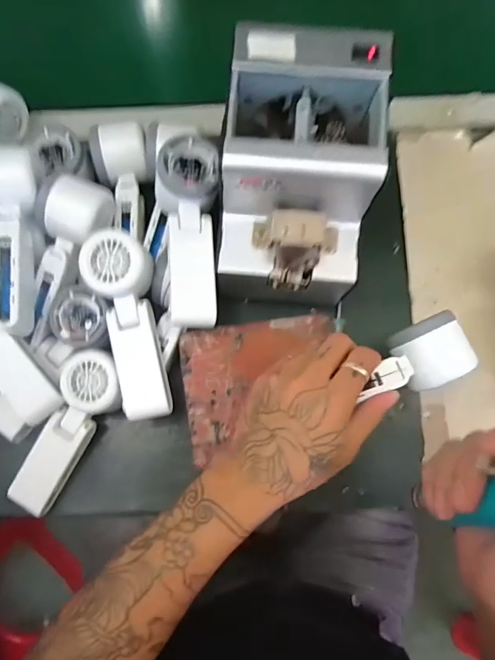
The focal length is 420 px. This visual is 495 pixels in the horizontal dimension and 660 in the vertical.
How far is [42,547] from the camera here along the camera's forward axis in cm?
104.1

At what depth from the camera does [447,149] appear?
1.625ft

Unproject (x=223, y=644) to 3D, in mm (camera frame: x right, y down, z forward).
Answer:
(-25, 334, 412)

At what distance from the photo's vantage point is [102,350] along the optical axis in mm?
373

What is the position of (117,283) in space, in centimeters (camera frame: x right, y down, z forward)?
(-11.3, -3.9, 35.9)

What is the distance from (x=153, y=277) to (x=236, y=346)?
10.3 centimetres

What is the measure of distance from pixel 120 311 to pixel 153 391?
78mm

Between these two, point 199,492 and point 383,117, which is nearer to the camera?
point 199,492

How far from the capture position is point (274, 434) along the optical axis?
295mm

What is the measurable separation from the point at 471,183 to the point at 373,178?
22.6 cm

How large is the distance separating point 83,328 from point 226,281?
0.524 ft

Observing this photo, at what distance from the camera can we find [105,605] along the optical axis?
276 mm

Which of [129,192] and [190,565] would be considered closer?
[190,565]

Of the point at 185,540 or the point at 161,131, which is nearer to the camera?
the point at 185,540

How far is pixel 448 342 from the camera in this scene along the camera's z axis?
0.353 metres

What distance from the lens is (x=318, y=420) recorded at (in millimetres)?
285

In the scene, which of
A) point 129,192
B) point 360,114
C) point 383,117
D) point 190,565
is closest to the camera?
point 190,565

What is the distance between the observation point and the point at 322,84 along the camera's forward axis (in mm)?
367

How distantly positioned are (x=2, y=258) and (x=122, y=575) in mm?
273

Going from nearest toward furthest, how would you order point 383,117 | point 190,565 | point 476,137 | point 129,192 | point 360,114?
1. point 190,565
2. point 383,117
3. point 360,114
4. point 129,192
5. point 476,137

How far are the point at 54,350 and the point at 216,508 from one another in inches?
9.03

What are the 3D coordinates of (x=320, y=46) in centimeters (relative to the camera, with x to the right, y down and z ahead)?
(5.5, -21.4, 34.3)

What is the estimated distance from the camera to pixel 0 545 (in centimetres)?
94.5
